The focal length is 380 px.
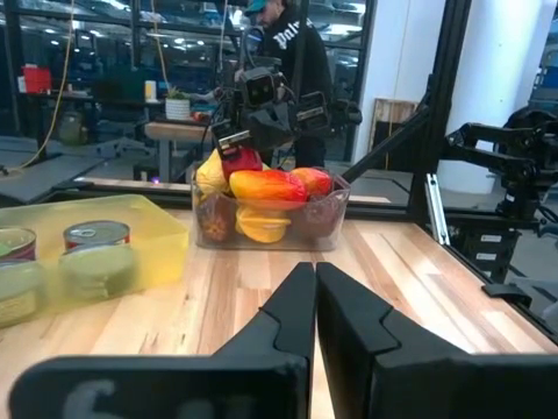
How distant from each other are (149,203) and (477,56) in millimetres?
4321

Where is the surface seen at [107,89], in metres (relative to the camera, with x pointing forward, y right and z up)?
(4.332, -1.965, 1.379)

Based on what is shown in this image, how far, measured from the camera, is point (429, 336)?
6.4cm

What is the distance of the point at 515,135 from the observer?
2.597ft

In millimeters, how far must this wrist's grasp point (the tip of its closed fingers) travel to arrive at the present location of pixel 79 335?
354

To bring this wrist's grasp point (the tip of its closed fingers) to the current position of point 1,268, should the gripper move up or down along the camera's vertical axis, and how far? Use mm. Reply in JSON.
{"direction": "down", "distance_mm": 35}

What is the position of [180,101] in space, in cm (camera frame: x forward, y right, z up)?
(222.6, -57.7, 63.2)

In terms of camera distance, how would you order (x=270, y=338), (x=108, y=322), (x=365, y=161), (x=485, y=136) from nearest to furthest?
(x=270, y=338)
(x=108, y=322)
(x=365, y=161)
(x=485, y=136)

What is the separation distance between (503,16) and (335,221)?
4.314 m

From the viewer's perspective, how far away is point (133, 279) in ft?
1.469

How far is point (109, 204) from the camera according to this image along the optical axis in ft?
1.904

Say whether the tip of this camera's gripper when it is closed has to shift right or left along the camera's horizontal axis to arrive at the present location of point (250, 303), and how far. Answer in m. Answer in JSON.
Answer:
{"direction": "left", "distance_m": 0.046}

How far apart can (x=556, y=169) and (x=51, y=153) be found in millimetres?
5175

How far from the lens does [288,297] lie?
8.0cm

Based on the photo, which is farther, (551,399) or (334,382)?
(334,382)

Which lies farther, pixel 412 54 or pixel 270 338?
pixel 412 54

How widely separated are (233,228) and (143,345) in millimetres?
247

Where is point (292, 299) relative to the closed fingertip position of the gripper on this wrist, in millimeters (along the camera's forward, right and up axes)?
(-30, -9, 1)

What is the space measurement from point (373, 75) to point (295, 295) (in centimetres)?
551.1

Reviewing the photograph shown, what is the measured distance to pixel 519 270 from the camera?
264.1 cm

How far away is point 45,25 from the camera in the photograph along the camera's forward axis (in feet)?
14.057

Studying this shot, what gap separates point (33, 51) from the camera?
4.346 meters

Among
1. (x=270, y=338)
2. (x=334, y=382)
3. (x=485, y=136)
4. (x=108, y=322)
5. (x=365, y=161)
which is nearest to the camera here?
(x=270, y=338)

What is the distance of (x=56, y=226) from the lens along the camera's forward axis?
1.752 ft

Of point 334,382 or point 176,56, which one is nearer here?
point 334,382

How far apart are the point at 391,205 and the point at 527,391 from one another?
82.9 cm

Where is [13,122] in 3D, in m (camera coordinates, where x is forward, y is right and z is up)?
(4.608, -3.246, 1.058)
